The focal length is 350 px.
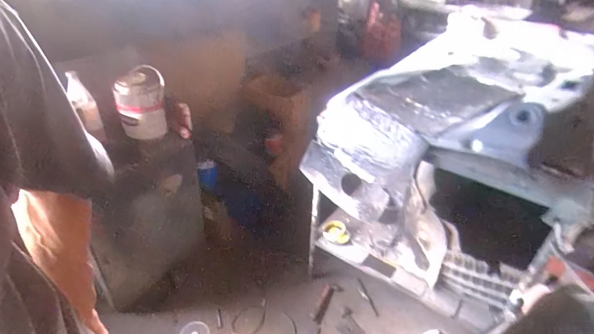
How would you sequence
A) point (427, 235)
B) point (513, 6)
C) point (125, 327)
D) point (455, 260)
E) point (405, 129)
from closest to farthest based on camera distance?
point (405, 129)
point (455, 260)
point (427, 235)
point (125, 327)
point (513, 6)

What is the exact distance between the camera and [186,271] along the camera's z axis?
1.409 metres

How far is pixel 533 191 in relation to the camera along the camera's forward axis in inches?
30.55

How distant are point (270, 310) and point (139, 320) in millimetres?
485

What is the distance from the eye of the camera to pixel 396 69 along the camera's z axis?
1.434 metres

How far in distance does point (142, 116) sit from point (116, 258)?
581 mm

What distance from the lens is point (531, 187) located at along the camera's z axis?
0.778m

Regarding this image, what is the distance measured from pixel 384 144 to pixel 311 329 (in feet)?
2.537

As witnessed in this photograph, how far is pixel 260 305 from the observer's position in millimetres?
1362

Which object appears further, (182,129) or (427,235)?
(182,129)

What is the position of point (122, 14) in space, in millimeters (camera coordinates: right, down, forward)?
(-614, -536, 1238)

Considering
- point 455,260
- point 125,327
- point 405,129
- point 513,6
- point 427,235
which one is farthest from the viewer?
point 513,6

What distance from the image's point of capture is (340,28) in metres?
2.422

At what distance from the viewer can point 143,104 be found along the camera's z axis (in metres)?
1.194

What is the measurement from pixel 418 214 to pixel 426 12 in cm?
173.1

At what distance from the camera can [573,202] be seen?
776 mm

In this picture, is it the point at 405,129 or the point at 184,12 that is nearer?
the point at 405,129

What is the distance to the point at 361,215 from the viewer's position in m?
1.029

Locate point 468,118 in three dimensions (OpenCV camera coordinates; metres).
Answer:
(0.451, -0.127, 0.929)

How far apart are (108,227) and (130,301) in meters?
0.300

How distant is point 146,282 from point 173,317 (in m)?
0.173

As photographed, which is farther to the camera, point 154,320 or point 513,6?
point 513,6

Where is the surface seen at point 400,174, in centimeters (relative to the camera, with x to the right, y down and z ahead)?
(27.6, 2.0, 94.4)
